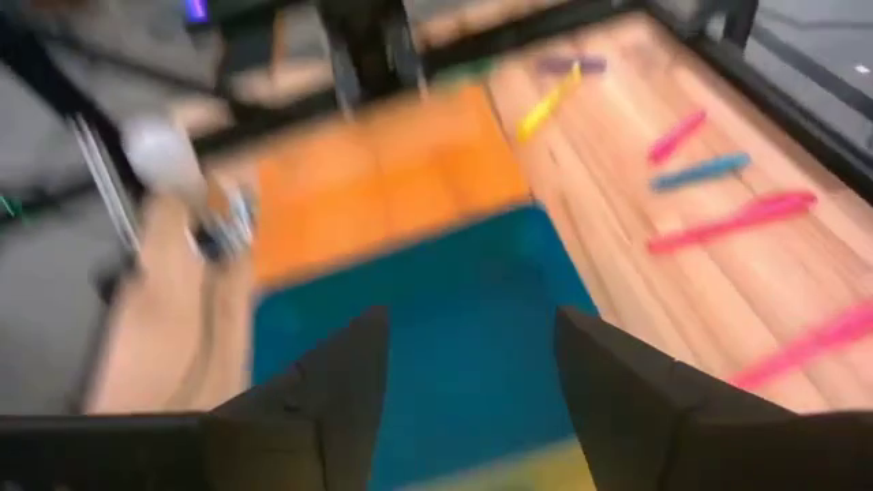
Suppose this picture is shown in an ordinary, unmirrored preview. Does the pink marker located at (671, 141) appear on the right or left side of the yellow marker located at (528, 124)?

right

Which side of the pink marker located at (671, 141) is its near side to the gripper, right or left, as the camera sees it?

left

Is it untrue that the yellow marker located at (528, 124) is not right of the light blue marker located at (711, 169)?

no

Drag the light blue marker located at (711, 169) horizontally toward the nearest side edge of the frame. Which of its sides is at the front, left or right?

right

